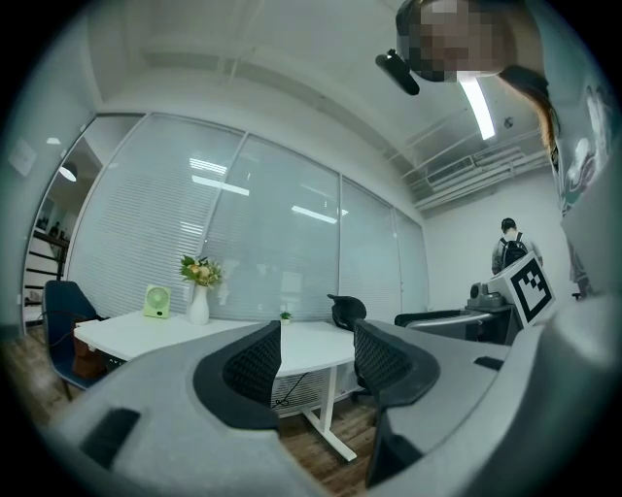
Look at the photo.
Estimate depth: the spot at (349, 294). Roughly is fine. I'd say 1.29 meters.
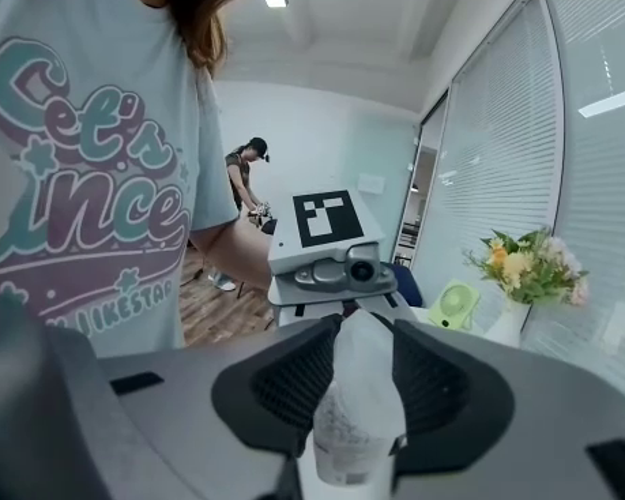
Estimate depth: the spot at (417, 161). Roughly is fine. I'd say 1.99 meters.
